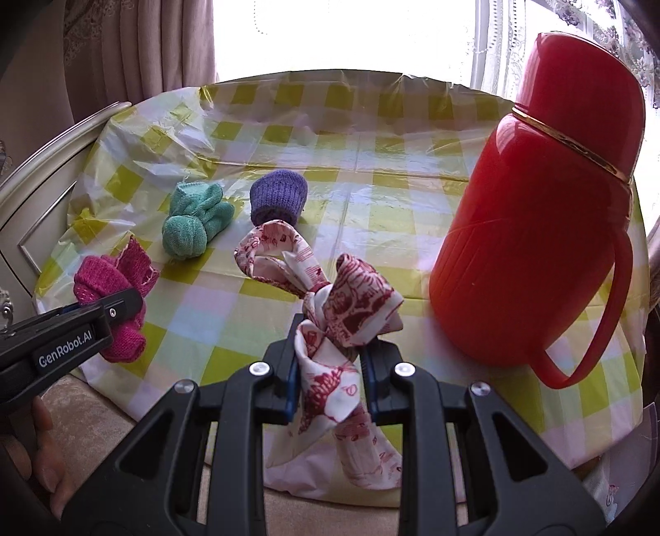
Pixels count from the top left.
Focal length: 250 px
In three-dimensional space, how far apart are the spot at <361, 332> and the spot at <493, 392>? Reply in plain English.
About 5.2 cm.

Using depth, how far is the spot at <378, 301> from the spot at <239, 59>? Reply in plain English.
~69.2 cm

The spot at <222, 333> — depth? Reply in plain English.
The spot at <222, 333> sits about 19.3 cm away.

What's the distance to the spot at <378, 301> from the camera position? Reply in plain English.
About 8.8 cm from the camera.

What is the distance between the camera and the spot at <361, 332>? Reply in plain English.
I'd estimate 9.0 cm.

